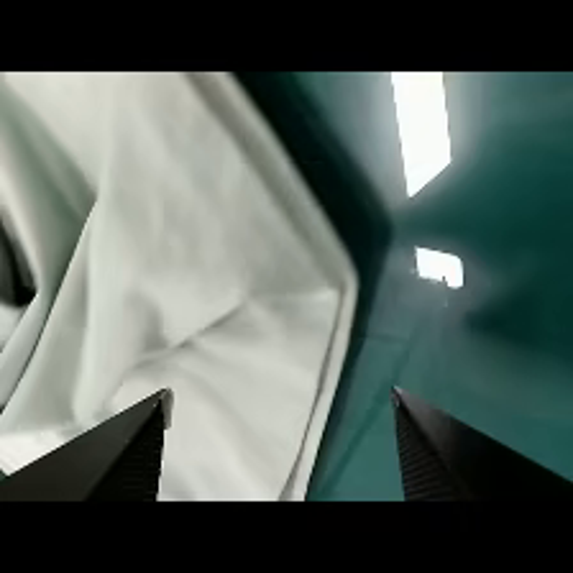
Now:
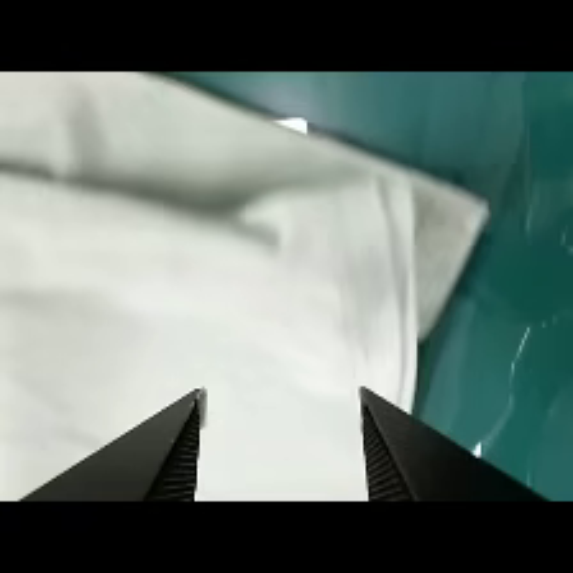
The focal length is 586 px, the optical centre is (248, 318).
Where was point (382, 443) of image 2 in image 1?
on the gripper
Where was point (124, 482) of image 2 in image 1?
on the gripper
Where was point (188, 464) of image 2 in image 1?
on the gripper
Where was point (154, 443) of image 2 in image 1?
on the gripper
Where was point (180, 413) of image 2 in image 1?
on the gripper
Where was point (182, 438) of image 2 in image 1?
on the gripper
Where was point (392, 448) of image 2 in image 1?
on the gripper
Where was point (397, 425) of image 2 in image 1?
on the gripper
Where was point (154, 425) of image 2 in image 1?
on the gripper
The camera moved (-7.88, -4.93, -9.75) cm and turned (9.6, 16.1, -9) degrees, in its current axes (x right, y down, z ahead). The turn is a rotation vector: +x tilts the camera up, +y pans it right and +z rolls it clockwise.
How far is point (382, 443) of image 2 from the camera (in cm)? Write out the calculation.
Match in image 1: it moves with the camera, so can't triangulate
Estimated depth ≈ 13.7 cm
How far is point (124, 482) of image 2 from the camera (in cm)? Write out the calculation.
Match in image 1: it moves with the camera, so can't triangulate
Estimated depth ≈ 11.2 cm
